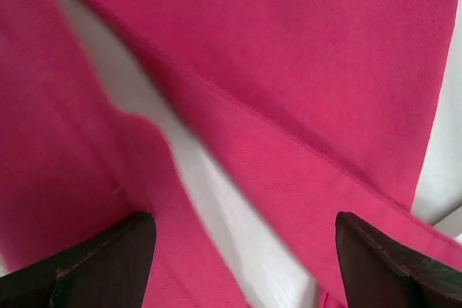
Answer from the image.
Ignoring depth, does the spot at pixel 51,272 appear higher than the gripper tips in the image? no
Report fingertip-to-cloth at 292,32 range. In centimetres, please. 9.8
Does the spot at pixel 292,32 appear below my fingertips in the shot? no
